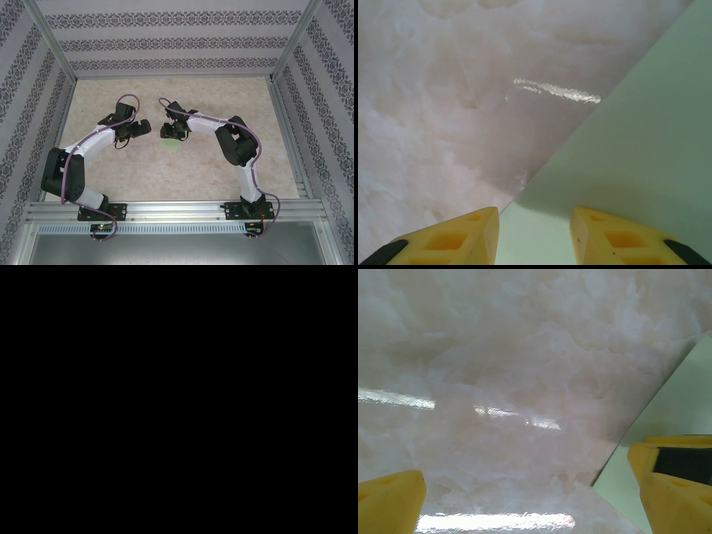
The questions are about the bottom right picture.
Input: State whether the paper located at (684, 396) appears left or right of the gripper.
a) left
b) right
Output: b
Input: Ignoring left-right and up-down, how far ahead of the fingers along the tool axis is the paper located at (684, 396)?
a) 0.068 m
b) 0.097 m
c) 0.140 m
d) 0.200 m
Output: c
